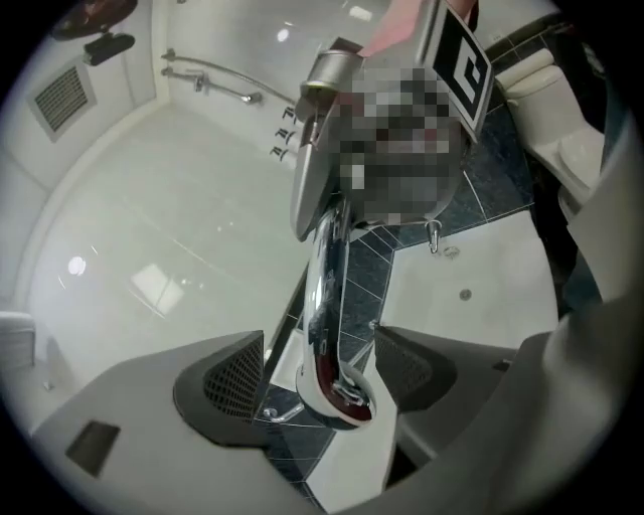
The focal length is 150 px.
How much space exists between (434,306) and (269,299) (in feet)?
2.342

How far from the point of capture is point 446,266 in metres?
0.621

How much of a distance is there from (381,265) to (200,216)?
2.921 ft

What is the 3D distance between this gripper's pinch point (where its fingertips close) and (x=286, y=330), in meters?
0.488

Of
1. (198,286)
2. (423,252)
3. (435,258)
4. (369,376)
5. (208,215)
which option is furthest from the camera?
(423,252)

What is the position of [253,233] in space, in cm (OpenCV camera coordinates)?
(-24.8, -7.9, 54.9)

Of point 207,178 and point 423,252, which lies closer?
point 207,178

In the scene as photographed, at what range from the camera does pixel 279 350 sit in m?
0.492

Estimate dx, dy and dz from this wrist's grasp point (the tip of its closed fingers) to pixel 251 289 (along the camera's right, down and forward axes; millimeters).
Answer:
(-246, 69, 396)

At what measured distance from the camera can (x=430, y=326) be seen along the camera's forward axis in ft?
1.788

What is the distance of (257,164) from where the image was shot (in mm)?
614

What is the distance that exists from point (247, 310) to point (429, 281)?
82.3 cm

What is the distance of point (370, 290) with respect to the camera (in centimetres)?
74.7

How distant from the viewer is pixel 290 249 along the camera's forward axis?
604 mm

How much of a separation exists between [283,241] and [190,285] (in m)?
0.372

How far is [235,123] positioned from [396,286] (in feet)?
3.883

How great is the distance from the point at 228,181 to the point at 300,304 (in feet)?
1.903

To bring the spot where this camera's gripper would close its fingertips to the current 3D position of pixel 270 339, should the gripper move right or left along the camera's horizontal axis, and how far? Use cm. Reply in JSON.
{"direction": "left", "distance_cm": 18.2}

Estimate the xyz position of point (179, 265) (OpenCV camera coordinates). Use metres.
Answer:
(-0.471, 0.036, 0.411)

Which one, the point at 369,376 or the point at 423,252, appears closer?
the point at 369,376

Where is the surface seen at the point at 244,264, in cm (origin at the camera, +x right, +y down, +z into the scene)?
(-26.7, 3.4, 51.4)

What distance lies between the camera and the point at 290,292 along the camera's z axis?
22.37 inches

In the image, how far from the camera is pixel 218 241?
19.19 inches

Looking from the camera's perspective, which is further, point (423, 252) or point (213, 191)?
point (423, 252)

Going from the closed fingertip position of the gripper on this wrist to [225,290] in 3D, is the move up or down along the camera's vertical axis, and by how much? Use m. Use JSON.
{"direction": "down", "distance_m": 0.069}

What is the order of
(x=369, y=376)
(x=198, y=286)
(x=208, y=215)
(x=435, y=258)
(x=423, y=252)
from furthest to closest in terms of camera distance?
(x=423, y=252), (x=435, y=258), (x=369, y=376), (x=208, y=215), (x=198, y=286)

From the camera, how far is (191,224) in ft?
1.483
